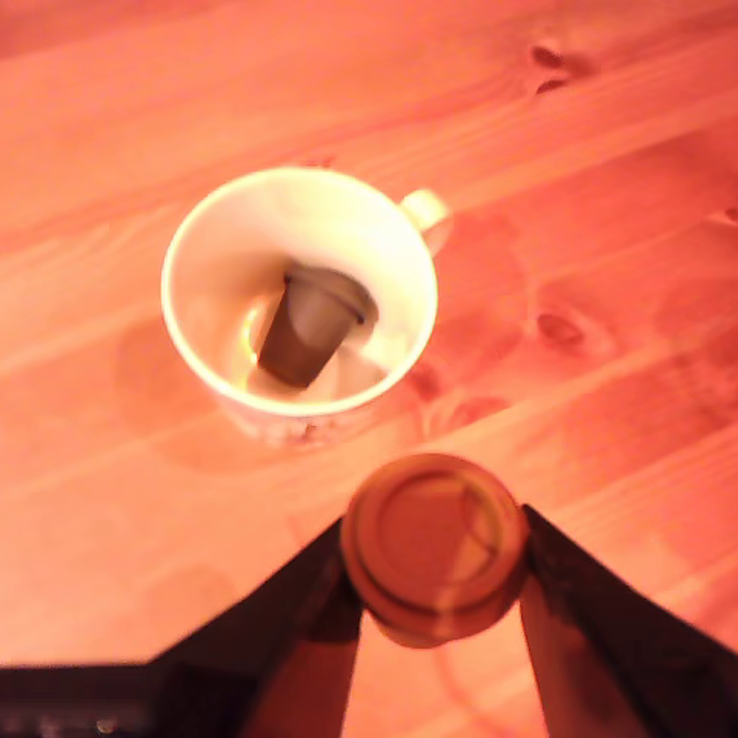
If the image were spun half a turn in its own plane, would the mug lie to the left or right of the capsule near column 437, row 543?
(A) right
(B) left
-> A
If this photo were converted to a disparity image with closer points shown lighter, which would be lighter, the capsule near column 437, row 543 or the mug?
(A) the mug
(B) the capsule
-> B
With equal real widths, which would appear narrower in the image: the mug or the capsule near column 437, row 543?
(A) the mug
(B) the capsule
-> A
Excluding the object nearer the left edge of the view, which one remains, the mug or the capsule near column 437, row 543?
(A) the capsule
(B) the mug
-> A
